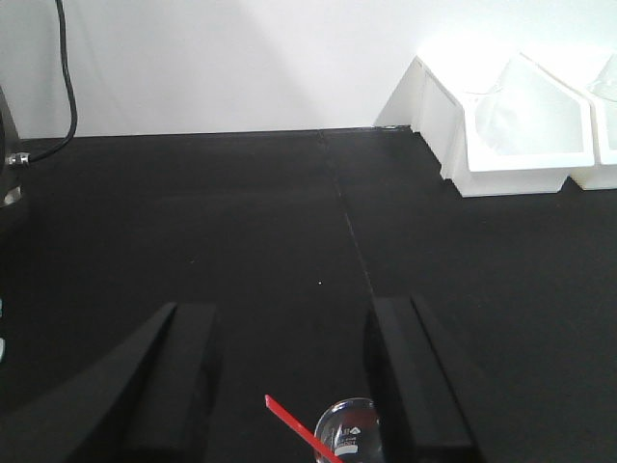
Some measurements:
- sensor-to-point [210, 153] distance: 686mm.
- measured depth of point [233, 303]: 458mm.
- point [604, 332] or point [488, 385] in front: Point [488, 385].
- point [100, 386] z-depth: 80mm.
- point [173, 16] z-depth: 635mm.
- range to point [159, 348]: 99mm.
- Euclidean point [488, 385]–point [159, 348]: 64mm.
